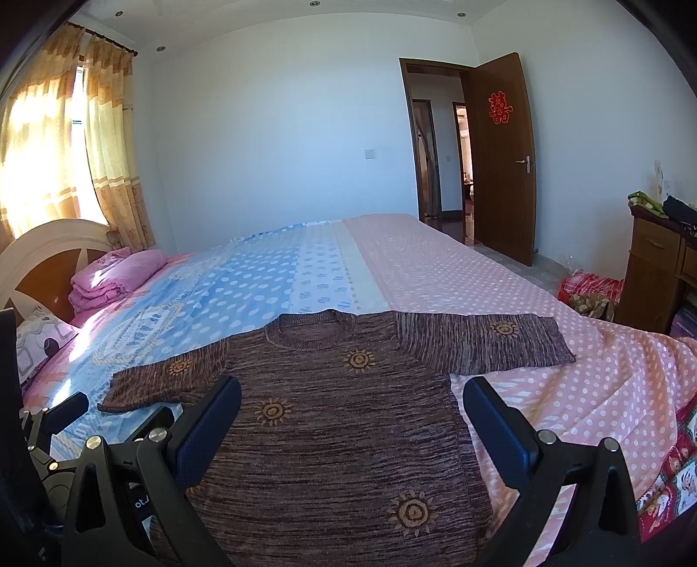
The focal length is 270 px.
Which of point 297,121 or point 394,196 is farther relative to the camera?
point 394,196

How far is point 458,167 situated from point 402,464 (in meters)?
4.591

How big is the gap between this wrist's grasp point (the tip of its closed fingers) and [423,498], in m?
0.210

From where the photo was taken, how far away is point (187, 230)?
2220 millimetres

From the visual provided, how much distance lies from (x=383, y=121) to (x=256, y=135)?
117.1cm

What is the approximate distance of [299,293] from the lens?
68.2 cm

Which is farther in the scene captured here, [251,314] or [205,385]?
[251,314]

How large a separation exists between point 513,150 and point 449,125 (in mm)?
2225

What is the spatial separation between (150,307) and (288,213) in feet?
5.854

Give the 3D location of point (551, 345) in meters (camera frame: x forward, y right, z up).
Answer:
(0.355, 0.337, -0.076)

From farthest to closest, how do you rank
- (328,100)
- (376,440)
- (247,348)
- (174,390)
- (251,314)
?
(328,100) → (251,314) → (247,348) → (174,390) → (376,440)

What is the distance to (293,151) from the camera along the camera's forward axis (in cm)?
210.7

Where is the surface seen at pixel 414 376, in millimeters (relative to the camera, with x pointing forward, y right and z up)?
(371, 92, -111)

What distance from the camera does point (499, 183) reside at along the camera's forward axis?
218.2cm

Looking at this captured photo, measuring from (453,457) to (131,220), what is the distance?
2236 mm

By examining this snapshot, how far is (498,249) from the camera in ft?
8.190

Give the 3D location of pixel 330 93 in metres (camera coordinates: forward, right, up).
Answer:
(1.907, -0.192, 1.877)

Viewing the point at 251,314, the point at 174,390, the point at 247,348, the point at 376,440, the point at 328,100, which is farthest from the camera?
the point at 328,100

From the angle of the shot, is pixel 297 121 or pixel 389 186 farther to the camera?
pixel 389 186

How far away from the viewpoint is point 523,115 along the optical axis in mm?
1501

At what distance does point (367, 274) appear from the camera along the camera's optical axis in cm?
74.1

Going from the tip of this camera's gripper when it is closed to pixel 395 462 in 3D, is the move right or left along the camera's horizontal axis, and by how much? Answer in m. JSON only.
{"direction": "right", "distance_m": 0.049}

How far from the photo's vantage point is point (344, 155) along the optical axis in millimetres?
2188

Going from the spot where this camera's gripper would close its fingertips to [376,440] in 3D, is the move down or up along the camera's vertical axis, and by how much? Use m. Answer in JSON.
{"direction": "down", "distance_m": 0.132}

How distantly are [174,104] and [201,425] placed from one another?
3.022 m

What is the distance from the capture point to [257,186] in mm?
2188

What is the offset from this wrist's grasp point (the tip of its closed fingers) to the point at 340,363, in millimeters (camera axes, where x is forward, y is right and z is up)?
(297, -20, -66)
